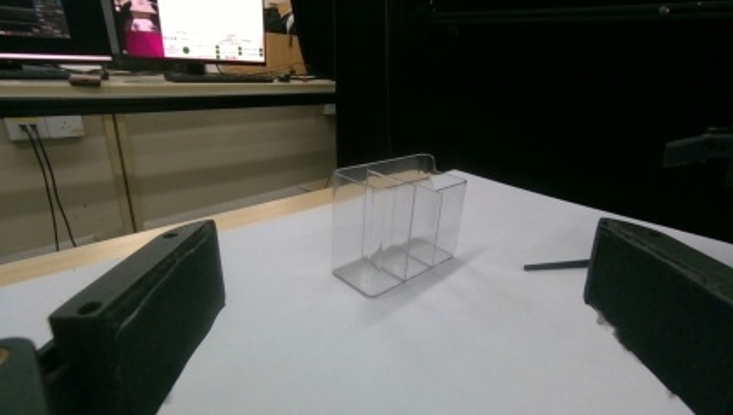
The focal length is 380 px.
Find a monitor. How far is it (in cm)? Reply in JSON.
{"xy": [192, 33], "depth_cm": 160.3}
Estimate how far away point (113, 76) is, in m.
1.404
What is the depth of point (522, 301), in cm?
33.0
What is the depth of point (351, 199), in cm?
31.0
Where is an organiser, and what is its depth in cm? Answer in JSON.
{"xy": [398, 199], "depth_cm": 30.2}
